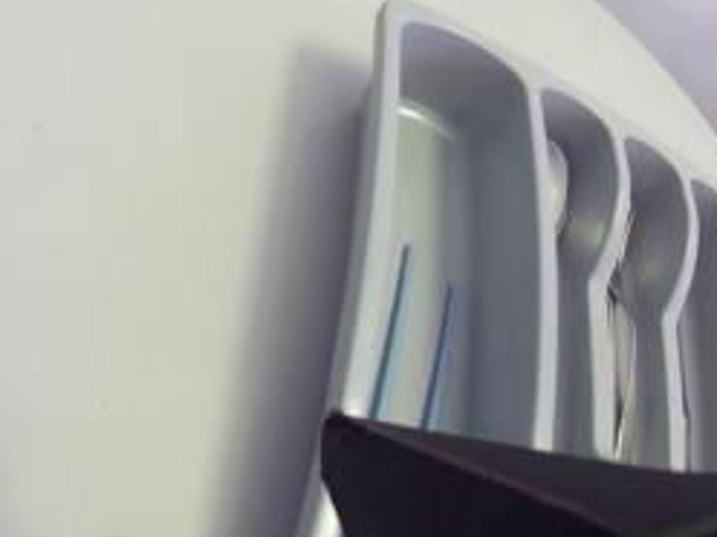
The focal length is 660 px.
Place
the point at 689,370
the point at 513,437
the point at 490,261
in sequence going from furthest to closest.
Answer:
the point at 689,370 → the point at 490,261 → the point at 513,437

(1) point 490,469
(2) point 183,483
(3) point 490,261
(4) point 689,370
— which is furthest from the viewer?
(4) point 689,370

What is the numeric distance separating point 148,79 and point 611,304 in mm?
281

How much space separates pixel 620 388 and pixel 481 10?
11.04 inches

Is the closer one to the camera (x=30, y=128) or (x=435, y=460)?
(x=435, y=460)

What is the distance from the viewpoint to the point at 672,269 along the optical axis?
358mm

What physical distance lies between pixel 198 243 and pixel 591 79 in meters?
0.37

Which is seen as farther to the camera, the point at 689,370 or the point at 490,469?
the point at 689,370

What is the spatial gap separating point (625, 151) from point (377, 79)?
0.573ft

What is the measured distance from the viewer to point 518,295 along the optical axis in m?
0.28

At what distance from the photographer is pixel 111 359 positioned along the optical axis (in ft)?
0.74

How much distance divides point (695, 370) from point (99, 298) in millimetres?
351

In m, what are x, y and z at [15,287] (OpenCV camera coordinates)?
(-0.126, 0.007, 0.220)

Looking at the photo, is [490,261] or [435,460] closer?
[435,460]

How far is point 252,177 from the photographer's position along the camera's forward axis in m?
0.29

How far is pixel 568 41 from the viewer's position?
1.646 feet

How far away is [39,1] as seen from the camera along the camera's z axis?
28.4cm

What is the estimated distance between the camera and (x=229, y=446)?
9.22 inches

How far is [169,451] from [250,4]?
0.25m

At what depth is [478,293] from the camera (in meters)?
0.31

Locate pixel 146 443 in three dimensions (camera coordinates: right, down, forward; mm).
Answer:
(-73, 63, 220)

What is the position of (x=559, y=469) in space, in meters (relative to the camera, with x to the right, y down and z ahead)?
(0.024, 0.022, 0.071)

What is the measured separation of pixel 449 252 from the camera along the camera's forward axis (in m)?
0.33
